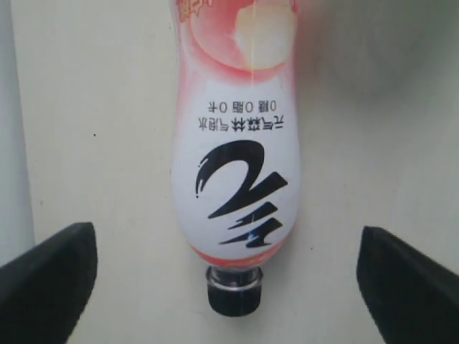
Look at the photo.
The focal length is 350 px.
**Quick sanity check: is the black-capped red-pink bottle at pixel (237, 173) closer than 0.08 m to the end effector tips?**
Yes

